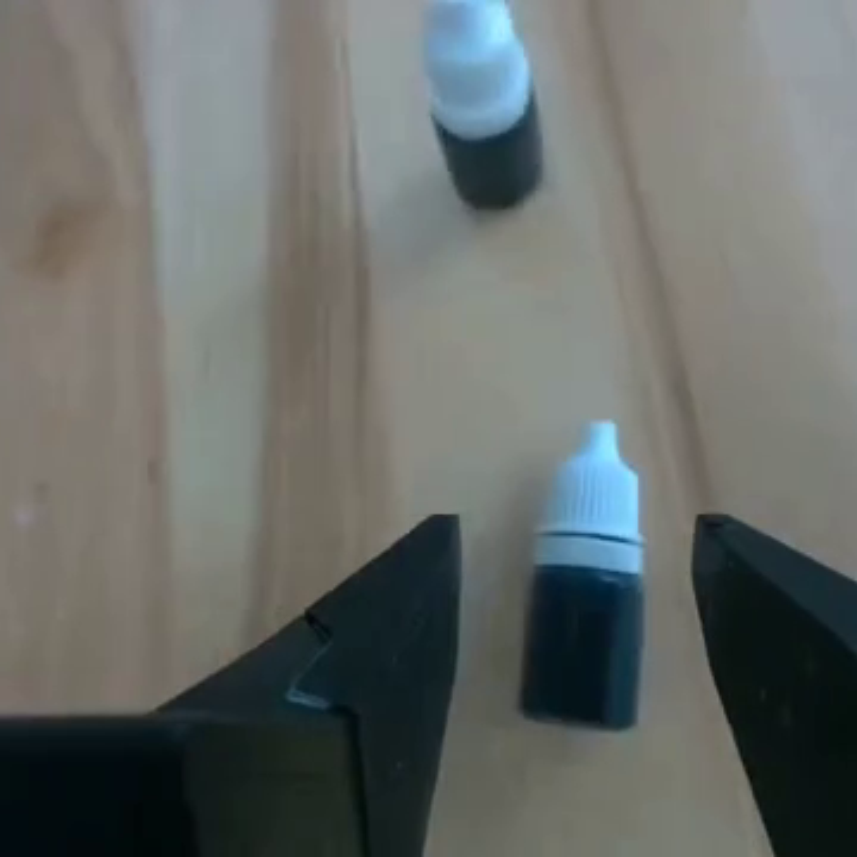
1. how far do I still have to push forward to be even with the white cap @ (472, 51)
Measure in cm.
3.9 cm along the approach axis.
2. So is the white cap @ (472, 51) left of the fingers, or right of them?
Left for the white cap @ (472, 51).
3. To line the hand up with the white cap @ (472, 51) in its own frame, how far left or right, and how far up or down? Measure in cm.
Shift 1.8 cm left and 6.8 cm up.
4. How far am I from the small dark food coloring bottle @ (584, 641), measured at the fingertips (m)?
That's about 0.018 m.
